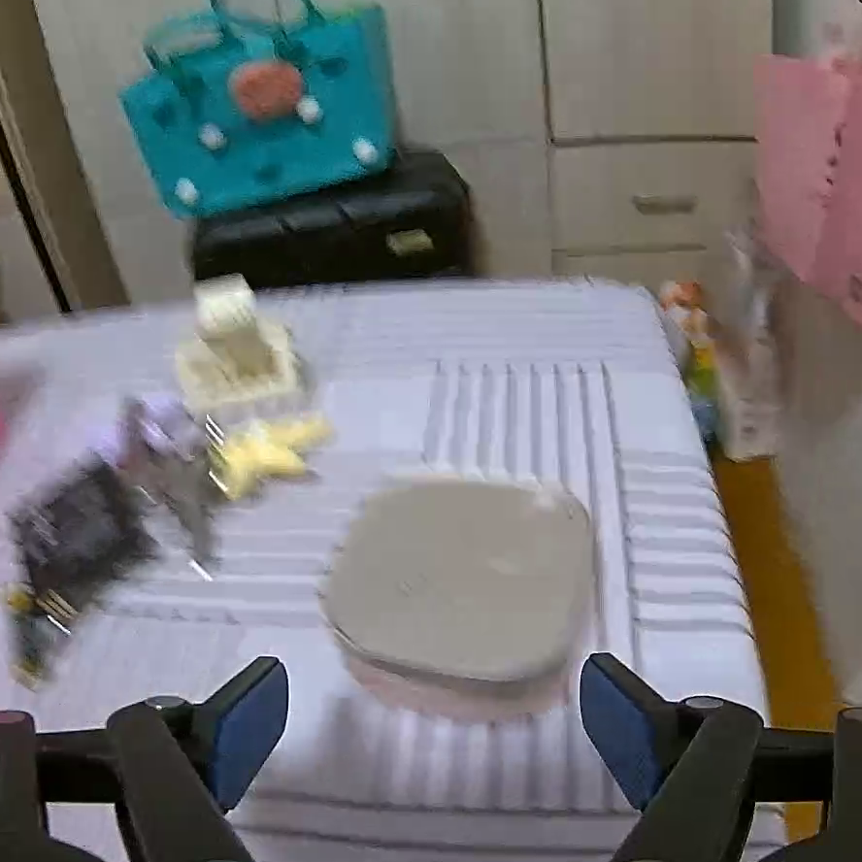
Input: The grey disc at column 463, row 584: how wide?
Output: It's about 7.7 cm across.
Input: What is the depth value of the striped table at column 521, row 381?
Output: That's 30.6 cm.
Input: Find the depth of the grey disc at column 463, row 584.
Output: I'd say 20.3 cm.
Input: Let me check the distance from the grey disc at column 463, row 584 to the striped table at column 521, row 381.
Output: Roughly 13.2 cm in a straight line.
